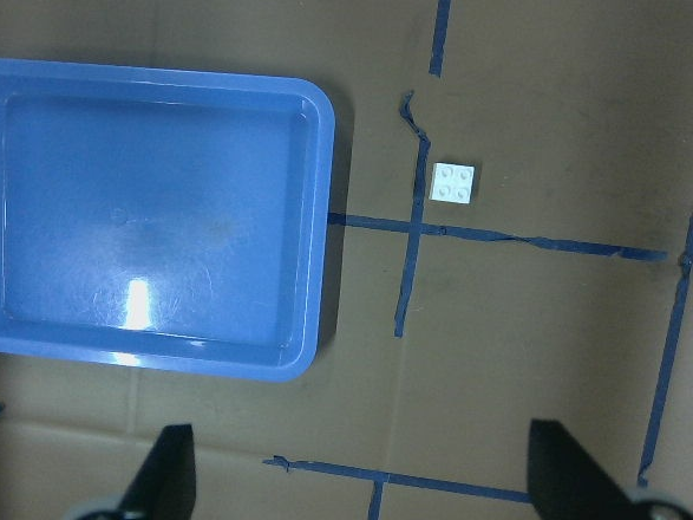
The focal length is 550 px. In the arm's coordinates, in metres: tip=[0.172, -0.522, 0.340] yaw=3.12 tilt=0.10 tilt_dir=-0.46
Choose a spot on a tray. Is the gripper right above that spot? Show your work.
Tray: at (150, 212)
Going straight down, the gripper lands at: (365, 280)
Offset right in the picture ≈ -0.199 m
Offset up in the picture ≈ 0.065 m
Picture right, in the arm's axes = (cos(yaw), sin(yaw)) = (cos(3.12), sin(3.12)) = (-1.000, 0.022)
Picture up, in the arm's axes = (-sin(yaw), cos(yaw)) = (-0.022, -1.000)
Move = offset right · picture right + offset up · picture up = -0.199 · (-1.000, 0.022) + 0.065 · (-0.022, -1.000) = (0.198, -0.069) m
Goal = tip + move = (0.172, -0.522) + (0.198, -0.069) = (0.370, -0.591) m
Distance to move = √(0.198² + (-0.069)²) = 0.210 m
Lined up (within 0.02 m)? 0.210 ≥ 0.02, so no
